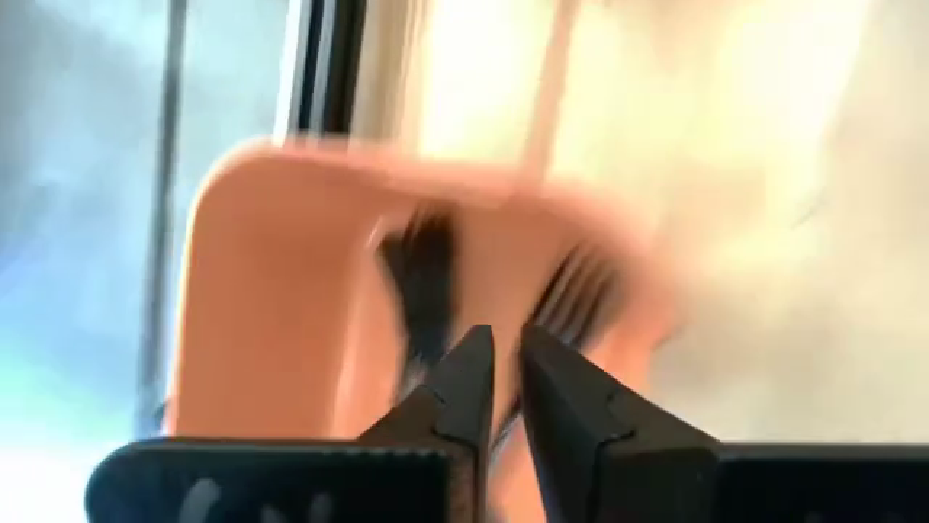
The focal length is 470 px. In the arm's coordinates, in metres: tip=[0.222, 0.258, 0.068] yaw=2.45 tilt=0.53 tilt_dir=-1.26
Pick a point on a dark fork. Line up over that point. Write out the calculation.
Dark fork: at (575, 304)
Where the gripper would land: (585, 302)
Error right in the image ≈ -0.004 m
Error up in the image ≈ -0.001 m
Image right, in the arm's axes = (cos(yaw), sin(yaw)) = (cos(2.45), sin(2.45)) = (-0.770, 0.638)
Image up, in the arm's axes = (-sin(yaw), cos(yaw)) = (-0.638, -0.770)
Move = error right × image right + error up × image up = -0.004 × (-0.770, 0.638) + (-0.001) × (-0.638, -0.770) = (0.004, -0.002) m
Goal = tip + move = (0.222, 0.258) + (0.004, -0.002) = (0.226, 0.256) m
Distance to move = √(0.004² + (-0.002)²) = 0.004 m
Lined up before the move (within 0.02 m)? 0.004 < 0.02, so yes
